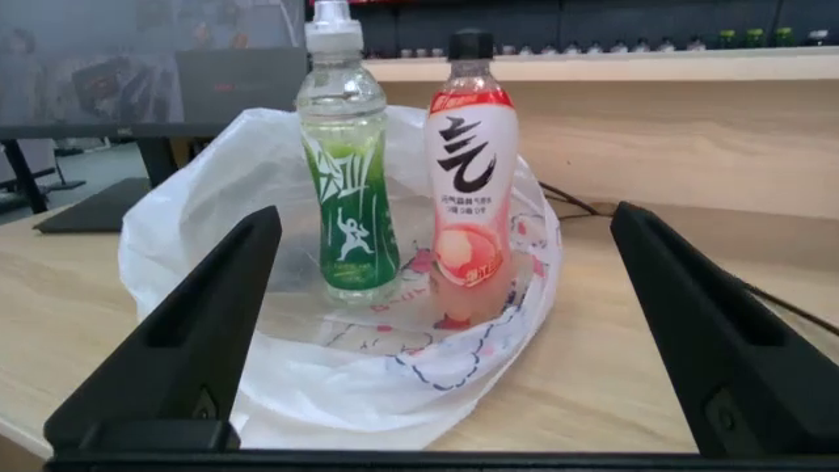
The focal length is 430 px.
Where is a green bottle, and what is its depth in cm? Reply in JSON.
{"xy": [346, 196], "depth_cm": 33.1}
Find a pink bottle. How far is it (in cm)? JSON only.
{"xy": [468, 196], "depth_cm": 29.4}
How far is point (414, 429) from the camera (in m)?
0.239
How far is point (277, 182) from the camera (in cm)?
39.1
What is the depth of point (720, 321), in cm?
7.9
